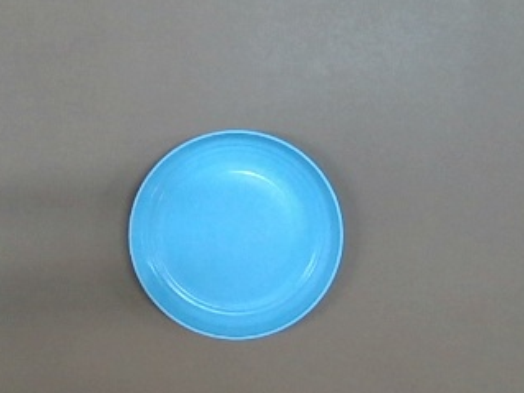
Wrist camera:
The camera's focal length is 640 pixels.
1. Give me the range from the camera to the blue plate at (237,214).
It's 602 mm away.
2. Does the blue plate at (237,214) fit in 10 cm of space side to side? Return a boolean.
false
